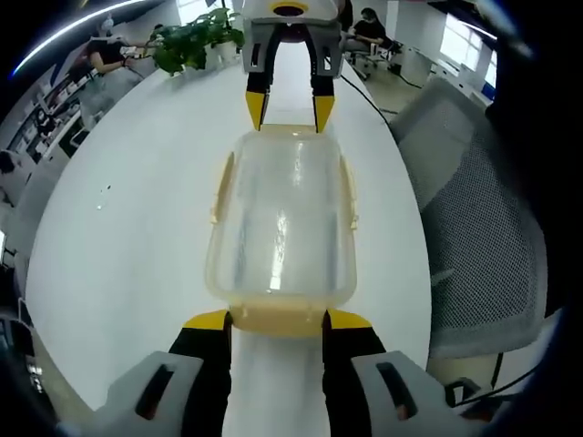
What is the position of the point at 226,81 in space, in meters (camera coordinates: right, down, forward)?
(-0.183, -0.430, 0.463)

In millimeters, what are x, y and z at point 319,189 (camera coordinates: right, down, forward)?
(40, -36, 224)

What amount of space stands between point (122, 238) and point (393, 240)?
408mm

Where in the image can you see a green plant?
(196, 35)

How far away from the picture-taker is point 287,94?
0.392 m

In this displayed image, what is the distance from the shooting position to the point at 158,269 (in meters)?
0.211

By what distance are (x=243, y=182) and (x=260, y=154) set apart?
48 mm

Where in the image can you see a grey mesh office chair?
(473,228)

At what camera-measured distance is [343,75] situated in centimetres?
47.0

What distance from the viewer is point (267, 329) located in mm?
111

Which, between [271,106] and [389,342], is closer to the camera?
[389,342]

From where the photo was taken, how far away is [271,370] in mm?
158

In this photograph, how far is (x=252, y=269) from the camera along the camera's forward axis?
7.30 inches

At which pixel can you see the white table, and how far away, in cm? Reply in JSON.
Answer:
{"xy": [127, 218], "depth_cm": 24.9}

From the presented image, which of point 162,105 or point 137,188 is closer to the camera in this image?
point 137,188

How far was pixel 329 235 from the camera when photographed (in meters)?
0.201

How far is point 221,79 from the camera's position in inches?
18.77

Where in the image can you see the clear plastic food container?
(281, 218)

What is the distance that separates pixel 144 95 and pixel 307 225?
92.9 centimetres

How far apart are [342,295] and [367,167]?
0.200 m
